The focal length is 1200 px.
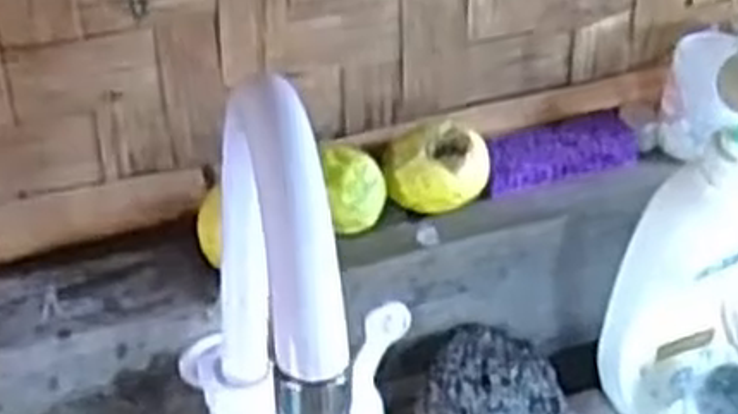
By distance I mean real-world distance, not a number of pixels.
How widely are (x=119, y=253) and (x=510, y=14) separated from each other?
0.264 metres

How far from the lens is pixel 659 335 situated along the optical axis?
2.232 feet

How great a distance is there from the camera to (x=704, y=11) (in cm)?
73.8

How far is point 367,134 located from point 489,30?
3.74 inches

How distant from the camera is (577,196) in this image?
0.699m

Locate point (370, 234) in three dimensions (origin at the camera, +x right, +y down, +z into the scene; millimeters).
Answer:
(1, 15, 681)

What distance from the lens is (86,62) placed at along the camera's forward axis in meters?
0.630

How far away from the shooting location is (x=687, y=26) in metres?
0.740

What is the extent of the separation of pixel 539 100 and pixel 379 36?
0.121 m

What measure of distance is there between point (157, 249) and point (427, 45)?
0.633ft

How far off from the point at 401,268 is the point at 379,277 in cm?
1.4

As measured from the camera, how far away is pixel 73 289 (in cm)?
64.8

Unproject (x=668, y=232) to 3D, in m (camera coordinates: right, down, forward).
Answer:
(0.158, 0.013, 0.633)

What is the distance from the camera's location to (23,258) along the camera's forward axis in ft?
2.182

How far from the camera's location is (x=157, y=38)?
2.087 feet

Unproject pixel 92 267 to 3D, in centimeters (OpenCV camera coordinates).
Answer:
(-15.3, 3.3, 67.0)

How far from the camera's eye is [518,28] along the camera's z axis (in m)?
0.704
